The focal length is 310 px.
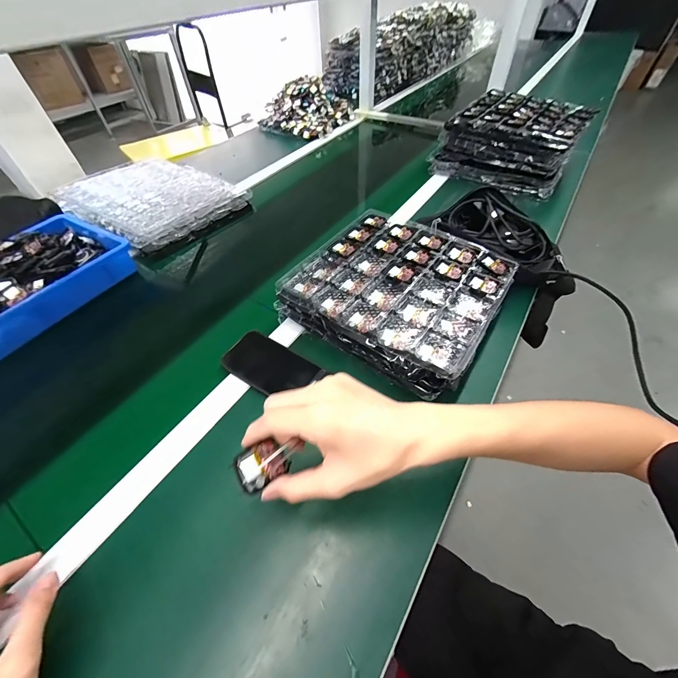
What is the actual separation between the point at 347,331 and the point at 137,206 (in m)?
0.566

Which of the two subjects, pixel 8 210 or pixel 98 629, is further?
pixel 8 210

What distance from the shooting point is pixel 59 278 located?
52.4cm

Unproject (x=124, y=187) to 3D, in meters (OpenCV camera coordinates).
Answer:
(-0.486, -0.342, 0.700)

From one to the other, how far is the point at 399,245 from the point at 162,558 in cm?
55.5

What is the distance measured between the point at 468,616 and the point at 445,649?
0.176 feet

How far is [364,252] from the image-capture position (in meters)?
0.521

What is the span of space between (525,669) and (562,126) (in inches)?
39.84

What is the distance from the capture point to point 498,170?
2.487ft

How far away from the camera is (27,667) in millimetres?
247

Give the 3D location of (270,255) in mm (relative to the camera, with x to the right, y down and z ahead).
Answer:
(-354, -430, 1591)

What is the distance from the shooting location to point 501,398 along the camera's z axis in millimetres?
1188

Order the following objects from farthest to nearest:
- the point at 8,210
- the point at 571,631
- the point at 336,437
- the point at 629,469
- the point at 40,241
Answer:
the point at 8,210 > the point at 40,241 > the point at 571,631 > the point at 629,469 > the point at 336,437

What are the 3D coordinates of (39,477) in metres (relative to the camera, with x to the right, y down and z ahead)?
(-0.373, 0.172, 0.385)

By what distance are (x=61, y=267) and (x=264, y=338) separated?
37.1 centimetres

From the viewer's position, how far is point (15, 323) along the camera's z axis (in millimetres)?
493

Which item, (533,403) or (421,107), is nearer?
(533,403)

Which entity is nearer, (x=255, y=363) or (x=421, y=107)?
(x=255, y=363)

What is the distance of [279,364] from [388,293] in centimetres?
19.3

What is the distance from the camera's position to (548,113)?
761mm

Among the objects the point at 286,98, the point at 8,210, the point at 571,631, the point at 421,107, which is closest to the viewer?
the point at 571,631

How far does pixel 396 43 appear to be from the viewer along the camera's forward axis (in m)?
1.245

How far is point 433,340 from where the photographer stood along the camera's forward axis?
400 millimetres
